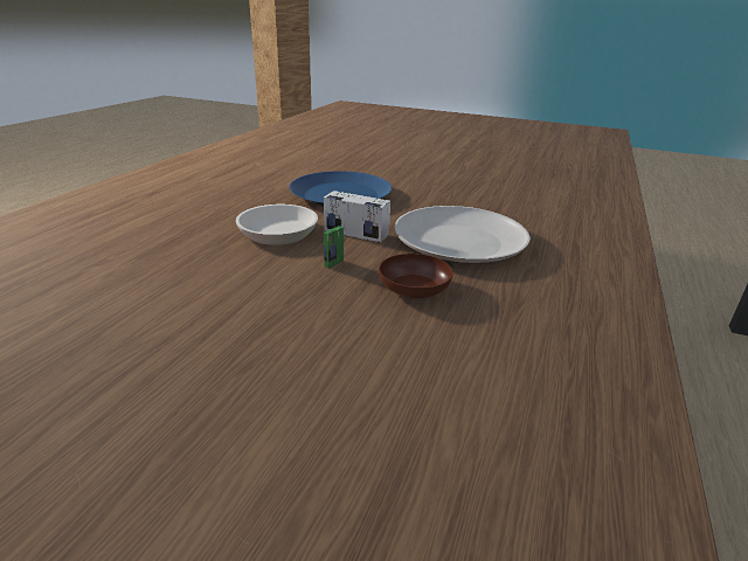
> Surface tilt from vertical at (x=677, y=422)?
~90 degrees
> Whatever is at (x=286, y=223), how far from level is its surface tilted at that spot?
~2 degrees
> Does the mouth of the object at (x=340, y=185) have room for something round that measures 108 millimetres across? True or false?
true
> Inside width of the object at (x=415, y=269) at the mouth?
~92 millimetres
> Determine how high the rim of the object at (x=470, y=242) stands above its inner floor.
~19 millimetres
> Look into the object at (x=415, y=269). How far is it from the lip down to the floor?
~24 millimetres
